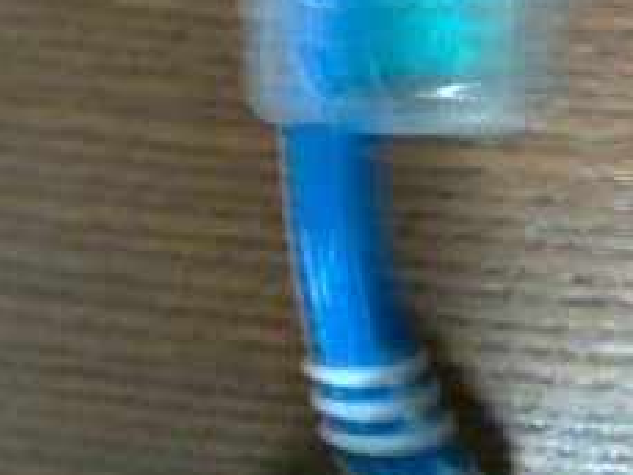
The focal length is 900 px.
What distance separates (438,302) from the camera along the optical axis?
0.095m

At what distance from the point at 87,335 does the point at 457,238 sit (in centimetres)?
4.1

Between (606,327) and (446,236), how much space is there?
2.0cm

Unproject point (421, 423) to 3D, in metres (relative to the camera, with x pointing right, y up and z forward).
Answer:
(0.011, -0.019, 0.093)

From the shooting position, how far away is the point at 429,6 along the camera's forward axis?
0.247 ft

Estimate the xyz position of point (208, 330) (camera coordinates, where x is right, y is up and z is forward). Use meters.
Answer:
(-0.011, -0.010, 0.096)

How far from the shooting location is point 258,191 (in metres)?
0.094

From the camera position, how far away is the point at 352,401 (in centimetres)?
9.2

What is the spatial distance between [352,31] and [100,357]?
4.5 cm

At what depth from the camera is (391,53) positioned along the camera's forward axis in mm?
76

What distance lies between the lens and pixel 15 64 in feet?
0.301

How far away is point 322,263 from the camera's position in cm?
9.1

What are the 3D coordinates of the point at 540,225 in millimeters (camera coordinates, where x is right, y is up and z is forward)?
(24, 1, 94)

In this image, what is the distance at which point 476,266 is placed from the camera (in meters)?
0.095

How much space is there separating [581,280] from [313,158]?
0.032m

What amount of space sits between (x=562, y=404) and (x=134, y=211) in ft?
0.165

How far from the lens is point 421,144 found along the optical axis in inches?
3.63
